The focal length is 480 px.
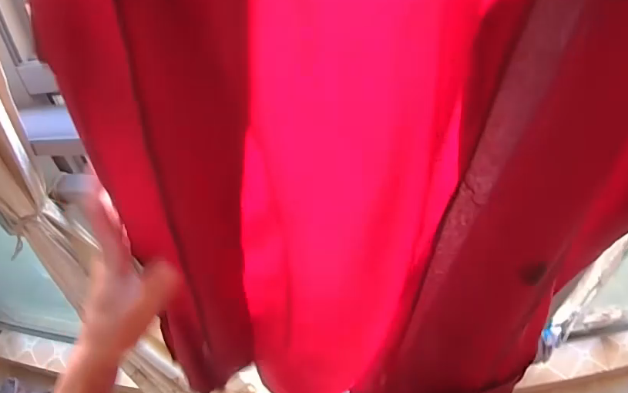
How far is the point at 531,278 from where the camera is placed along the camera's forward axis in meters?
0.219

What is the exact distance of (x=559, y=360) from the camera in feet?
4.051

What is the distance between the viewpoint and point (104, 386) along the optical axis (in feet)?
1.023

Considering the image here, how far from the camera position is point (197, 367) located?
417mm

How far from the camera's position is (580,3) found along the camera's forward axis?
137 mm

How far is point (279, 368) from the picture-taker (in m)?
0.420
